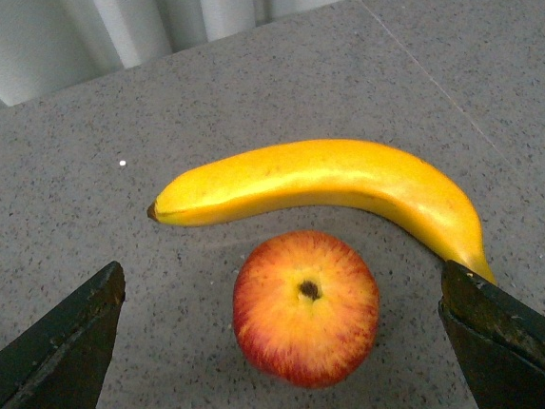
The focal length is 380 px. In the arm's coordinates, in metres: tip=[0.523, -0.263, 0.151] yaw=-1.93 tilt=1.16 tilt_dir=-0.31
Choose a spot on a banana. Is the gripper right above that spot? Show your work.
Banana: pixel (381, 180)
Spot straight below the gripper: (276, 328)
Error right in the image ≈ 0.060 m
Error up in the image ≈ 0.084 m
Image right, in the arm's axes = (cos(yaw), sin(yaw)) = (cos(-1.93), sin(-1.93)) = (-0.352, -0.936)
Image up, in the arm's axes = (-sin(yaw), cos(yaw)) = (0.936, -0.352)
Move = error right * image right + error up * image up = 0.060 * (-0.352, -0.936) + 0.084 * (0.936, -0.352) = (0.058, -0.086) m
Goal = tip + move = (0.523, -0.263) + (0.058, -0.086) = (0.581, -0.349) m
Length of the move = sqrt(0.058^2 + (-0.086)^2) = 0.104 m
Lined up (within 0.02 m)? 0.104 >= 0.02, so no
